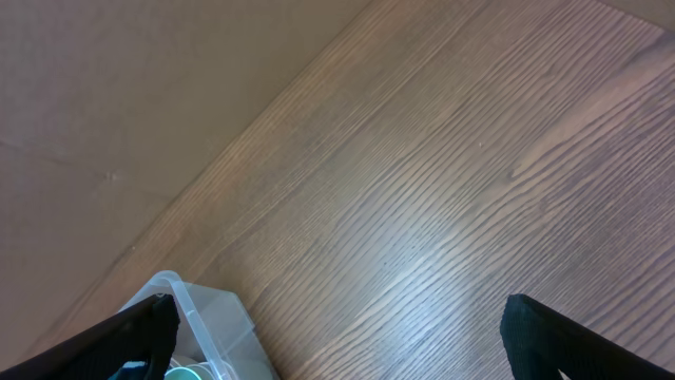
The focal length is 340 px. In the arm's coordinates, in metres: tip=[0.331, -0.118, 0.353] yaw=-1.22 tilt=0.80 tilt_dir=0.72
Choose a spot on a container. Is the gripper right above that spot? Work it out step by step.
Container: pixel (216, 341)
Going straight down, the gripper lands at: (438, 302)
Offset right in the image ≈ -0.234 m
Offset up in the image ≈ -0.044 m
Image right, in the arm's axes = (cos(yaw), sin(yaw)) = (cos(-1.22), sin(-1.22)) = (0.344, -0.939)
Image up, in the arm's axes = (-sin(yaw), cos(yaw)) = (0.939, 0.344)
Move = offset right · image right + offset up · image up = -0.234 · (0.344, -0.939) + (-0.044) · (0.939, 0.344) = (-0.122, 0.205) m
Target = tip + move = (0.331, -0.118) + (-0.122, 0.205) = (0.209, 0.087) m
Distance to move = √((-0.122)² + 0.205²) = 0.239 m
Lined up (within 0.02 m)? 0.239 ≥ 0.02, so no
